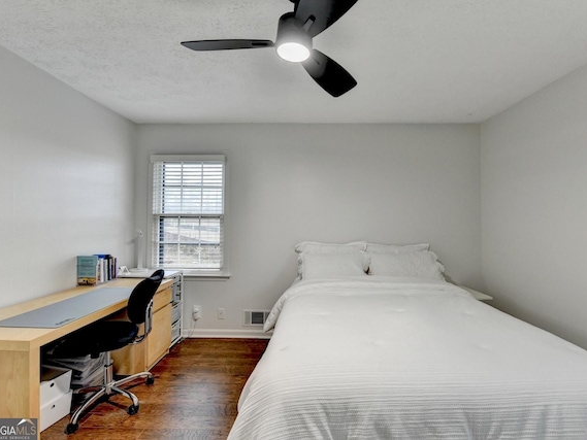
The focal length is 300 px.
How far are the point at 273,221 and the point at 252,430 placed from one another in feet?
7.92

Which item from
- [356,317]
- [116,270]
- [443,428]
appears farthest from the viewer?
[116,270]

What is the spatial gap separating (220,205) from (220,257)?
0.59m

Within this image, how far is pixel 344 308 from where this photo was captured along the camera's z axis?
208cm

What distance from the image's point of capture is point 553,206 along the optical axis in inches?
93.6

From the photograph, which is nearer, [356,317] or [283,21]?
[283,21]

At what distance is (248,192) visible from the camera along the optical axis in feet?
11.3

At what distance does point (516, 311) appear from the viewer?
2802 millimetres

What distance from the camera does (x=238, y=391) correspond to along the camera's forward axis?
7.70ft

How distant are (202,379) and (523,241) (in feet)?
10.2

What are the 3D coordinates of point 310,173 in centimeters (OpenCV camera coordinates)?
(19, -53, 342)

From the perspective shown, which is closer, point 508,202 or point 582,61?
point 582,61

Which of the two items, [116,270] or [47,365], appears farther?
[116,270]

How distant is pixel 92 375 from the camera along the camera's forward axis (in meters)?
2.32

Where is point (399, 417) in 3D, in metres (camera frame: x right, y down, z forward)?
(0.40, 0.74, 1.12)

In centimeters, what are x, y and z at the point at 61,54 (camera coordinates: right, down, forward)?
(-159, -114, 210)

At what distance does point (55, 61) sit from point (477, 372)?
10.4 feet

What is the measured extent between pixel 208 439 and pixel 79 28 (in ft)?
8.44

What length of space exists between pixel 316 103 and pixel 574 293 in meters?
2.60

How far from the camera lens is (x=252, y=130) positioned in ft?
11.4

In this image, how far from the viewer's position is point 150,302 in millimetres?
2297

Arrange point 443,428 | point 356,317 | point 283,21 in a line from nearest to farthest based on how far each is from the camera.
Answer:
point 443,428 → point 283,21 → point 356,317

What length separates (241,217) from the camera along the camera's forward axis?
345 cm
